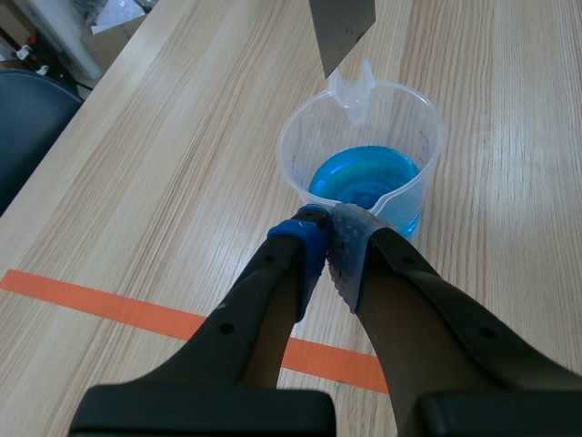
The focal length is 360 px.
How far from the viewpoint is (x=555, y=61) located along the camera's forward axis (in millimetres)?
303

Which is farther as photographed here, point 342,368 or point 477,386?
point 342,368

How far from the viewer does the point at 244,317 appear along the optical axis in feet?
0.23

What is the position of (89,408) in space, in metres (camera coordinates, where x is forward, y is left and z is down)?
(0.045, 0.026, 0.023)

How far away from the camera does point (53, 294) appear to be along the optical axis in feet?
1.03

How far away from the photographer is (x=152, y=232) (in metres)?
0.32

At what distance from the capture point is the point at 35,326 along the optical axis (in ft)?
0.99

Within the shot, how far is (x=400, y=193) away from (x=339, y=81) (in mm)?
97

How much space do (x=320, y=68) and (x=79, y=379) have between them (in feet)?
1.17

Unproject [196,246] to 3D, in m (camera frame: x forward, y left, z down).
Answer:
(0.301, 0.082, 0.018)

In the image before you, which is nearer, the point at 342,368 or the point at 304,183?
the point at 342,368

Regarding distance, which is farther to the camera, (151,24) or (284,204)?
(151,24)

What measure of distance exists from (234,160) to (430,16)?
0.26 metres

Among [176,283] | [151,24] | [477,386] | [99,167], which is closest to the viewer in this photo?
[477,386]

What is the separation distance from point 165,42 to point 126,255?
333 mm

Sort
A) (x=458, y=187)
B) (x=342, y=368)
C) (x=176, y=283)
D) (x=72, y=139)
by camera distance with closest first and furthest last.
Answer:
1. (x=342, y=368)
2. (x=458, y=187)
3. (x=176, y=283)
4. (x=72, y=139)

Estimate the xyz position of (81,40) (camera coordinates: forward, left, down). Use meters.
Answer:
(1.844, 1.109, -0.961)

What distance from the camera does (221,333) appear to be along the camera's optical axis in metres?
0.07

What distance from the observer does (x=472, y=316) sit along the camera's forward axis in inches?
2.75

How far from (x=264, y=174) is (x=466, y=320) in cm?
26.9

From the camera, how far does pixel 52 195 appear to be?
0.39m

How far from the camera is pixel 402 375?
0.09m

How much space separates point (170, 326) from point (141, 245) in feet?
0.29
